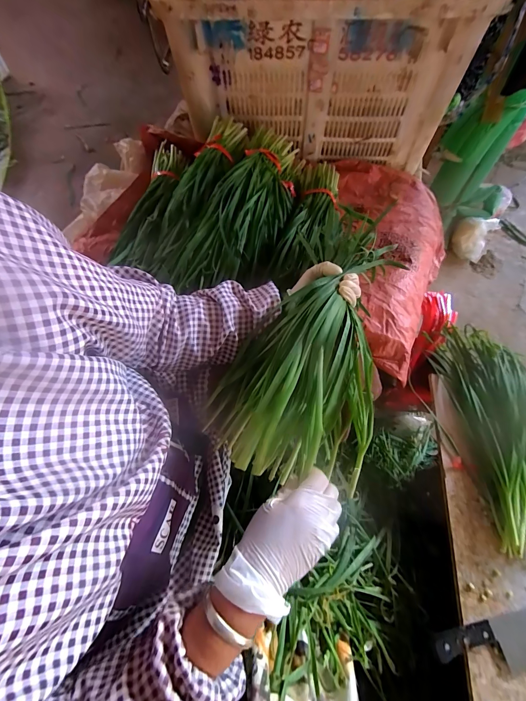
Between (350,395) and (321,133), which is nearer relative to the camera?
(350,395)

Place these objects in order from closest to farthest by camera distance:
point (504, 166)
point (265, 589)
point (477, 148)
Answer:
1. point (265, 589)
2. point (477, 148)
3. point (504, 166)

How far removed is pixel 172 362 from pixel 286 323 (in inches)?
6.81

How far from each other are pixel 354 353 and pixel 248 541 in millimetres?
263

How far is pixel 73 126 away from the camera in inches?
63.05

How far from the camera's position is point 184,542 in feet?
1.453

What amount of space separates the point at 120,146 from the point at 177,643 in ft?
3.377

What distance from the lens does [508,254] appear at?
1.273 metres

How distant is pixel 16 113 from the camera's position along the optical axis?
170.8 cm

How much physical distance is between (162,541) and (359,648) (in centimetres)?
40.3

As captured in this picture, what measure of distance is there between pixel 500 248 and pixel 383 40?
1.050 meters

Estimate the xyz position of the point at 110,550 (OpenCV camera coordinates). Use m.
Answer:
(-0.121, 0.159, 0.239)

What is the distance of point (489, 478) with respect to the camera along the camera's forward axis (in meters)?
0.548

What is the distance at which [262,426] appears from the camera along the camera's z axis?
368mm

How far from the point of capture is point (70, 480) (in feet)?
0.681

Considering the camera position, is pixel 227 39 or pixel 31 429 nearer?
pixel 31 429

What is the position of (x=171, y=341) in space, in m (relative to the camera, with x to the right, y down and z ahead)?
(-0.125, -0.013, 0.413)

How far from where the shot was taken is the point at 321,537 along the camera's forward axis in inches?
12.06

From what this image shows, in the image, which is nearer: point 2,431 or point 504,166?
point 2,431

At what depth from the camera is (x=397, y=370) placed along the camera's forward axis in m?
0.571

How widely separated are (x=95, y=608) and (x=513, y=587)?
2.063 ft

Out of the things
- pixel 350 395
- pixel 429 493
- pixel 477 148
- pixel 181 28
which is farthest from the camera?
pixel 477 148

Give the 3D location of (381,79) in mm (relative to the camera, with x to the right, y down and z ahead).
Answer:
(254, -581, 644)
